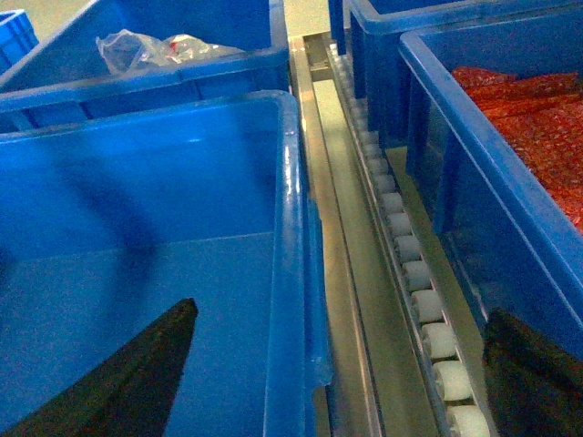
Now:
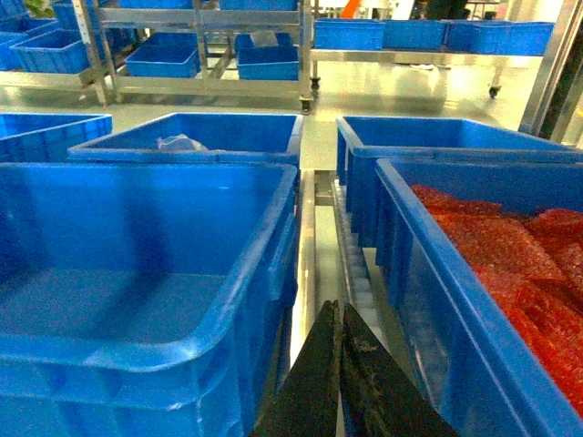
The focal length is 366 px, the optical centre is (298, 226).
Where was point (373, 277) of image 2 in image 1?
[407, 193]
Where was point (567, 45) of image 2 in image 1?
out of view
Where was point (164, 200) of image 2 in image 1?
[123, 167]
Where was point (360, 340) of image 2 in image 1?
on the gripper
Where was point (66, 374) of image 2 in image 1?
out of view
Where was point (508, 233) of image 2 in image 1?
out of view
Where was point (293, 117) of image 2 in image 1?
out of view
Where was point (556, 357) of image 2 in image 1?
out of view
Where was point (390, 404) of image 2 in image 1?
on the gripper
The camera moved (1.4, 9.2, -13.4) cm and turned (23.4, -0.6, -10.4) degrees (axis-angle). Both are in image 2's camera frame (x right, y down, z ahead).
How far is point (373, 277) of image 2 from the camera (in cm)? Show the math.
Match in image 1: (407, 193)
Lens distortion: small
Without the rotation = (407, 193) rotated by (-23.4, 0.6, 10.4) degrees = (408, 369)
Shift in y = 369 − 277 = 92 px
Pixels from centre = 369 − 226 = 143 px
Depth = (focal length × move down − pixels from centre × move ahead) ÷ shift = (366 × 9.2 − 143 × (-13.4)) ÷ 92 = (3367.2 − (-1916.2)) ÷ 92 = 5283.4 ÷ 92 = 57.4 cm
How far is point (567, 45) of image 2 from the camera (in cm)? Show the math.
Match in image 1: out of view, so can't triangulate
Depth by eye ≈ 68.2 cm
